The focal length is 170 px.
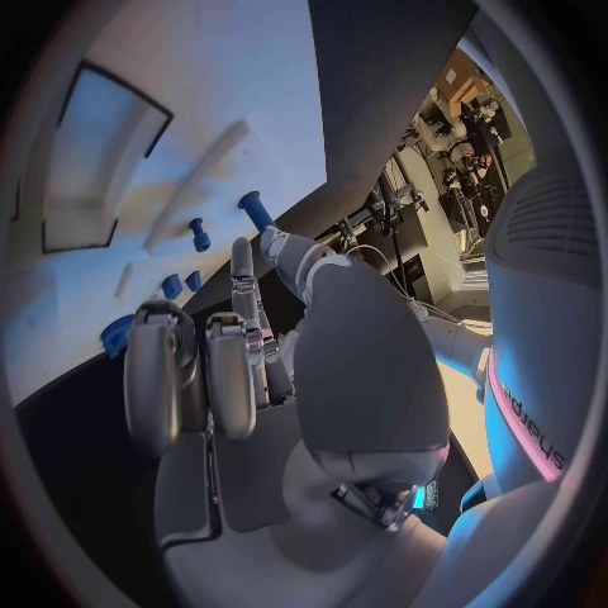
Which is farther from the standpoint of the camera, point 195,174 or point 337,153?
point 337,153

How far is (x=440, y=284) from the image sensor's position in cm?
240.2

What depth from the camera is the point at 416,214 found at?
3.613ft

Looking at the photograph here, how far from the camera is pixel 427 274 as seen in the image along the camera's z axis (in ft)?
7.975

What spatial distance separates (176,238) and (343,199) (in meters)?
0.354

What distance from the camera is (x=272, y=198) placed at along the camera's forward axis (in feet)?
0.559

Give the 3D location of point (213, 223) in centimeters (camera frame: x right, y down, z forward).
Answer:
(-7.8, -5.7, 13.6)

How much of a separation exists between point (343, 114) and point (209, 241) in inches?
5.63

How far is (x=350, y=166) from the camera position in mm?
217

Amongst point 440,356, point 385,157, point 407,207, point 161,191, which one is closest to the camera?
point 161,191

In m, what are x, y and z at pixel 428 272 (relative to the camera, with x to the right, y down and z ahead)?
(2.220, -0.414, 2.419)

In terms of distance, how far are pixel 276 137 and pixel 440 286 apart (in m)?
3.412

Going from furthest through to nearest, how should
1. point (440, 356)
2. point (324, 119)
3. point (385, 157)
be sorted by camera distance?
point (440, 356), point (385, 157), point (324, 119)

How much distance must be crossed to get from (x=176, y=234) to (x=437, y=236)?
3.324 meters

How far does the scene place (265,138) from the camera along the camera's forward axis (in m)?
0.094

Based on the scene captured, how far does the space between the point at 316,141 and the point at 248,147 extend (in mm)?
70

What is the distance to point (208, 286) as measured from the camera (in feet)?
1.078

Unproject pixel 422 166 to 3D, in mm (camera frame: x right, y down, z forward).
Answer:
(1997, -1780, 2000)

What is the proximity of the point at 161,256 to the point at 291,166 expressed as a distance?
0.136 metres

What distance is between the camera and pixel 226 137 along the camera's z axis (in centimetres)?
7.5

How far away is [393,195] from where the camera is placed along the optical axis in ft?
3.410

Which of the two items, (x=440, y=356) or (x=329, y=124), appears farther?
(x=440, y=356)
